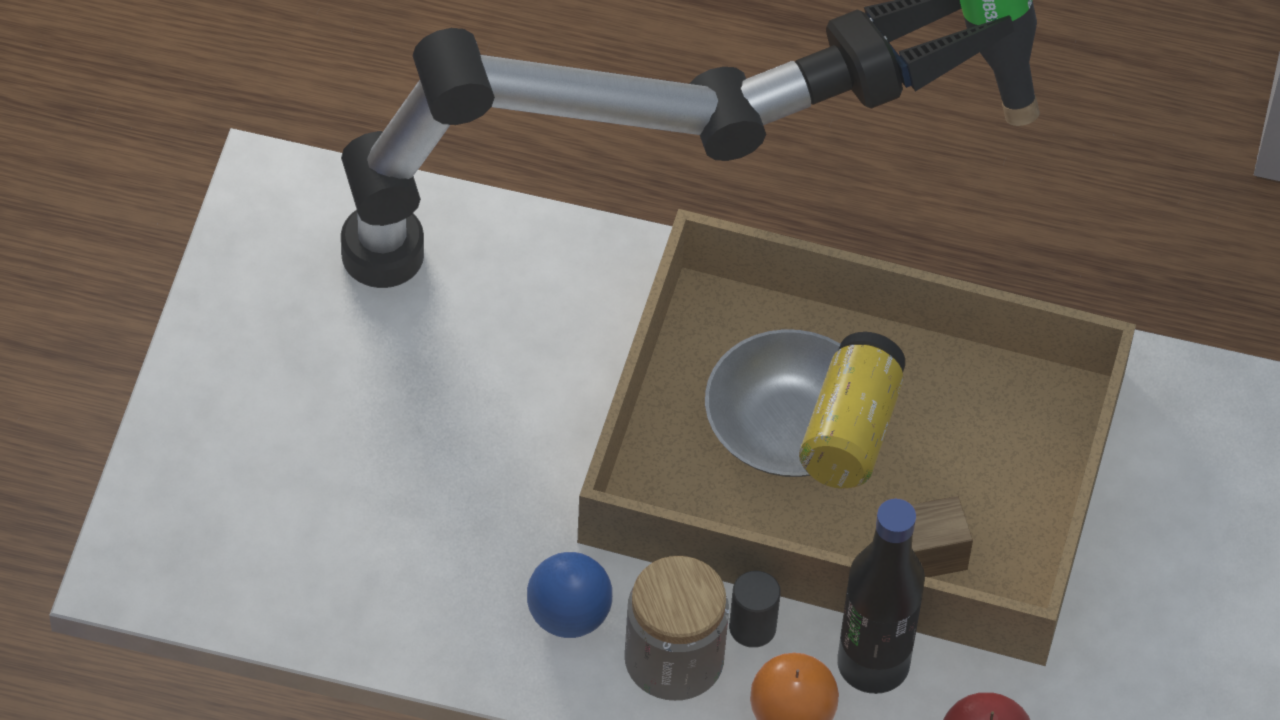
> Work out how far the bowl at x=768, y=397 is from the camera's viewpoint. Answer in m. Digits only.
3.77
> Let me know the depth of the jar at x=676, y=628. Answer in m. Digits only.
3.53
> Camera-to-cylinder at x=754, y=609 range, in m? Digits only.
3.60
> how much further back is point x=1132, y=156 compared to point x=524, y=62
Answer in m. Digits only.
1.28
> What's the length of the vector from point x=988, y=707 to the jar at x=676, y=628, in m? Digits only.
0.26
> Report the point-to-point distance between the bowl at x=768, y=397 and the cylinder at x=754, y=609. Answer in m. Digits only.
0.25
> Give me the range from the camera to point x=988, y=707. Answer in m. Digits only.
3.55
